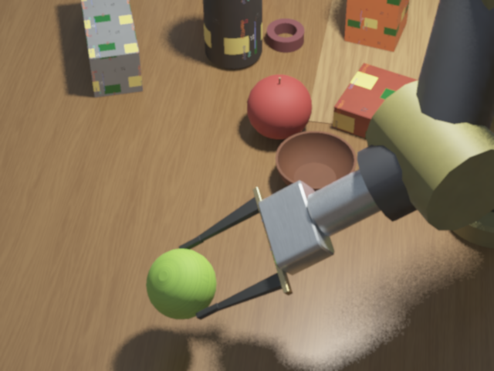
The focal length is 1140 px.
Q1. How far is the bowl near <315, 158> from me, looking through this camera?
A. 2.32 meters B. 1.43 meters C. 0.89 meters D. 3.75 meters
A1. B.

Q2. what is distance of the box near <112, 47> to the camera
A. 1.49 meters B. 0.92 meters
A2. A.

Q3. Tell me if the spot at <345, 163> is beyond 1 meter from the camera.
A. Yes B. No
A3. A.

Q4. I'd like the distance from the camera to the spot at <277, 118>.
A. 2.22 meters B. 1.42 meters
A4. B.

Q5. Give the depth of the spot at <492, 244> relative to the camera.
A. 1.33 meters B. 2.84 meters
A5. A.

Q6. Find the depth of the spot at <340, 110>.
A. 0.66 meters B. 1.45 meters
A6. B.

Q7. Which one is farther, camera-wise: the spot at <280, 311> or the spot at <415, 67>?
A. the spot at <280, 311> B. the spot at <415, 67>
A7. B.

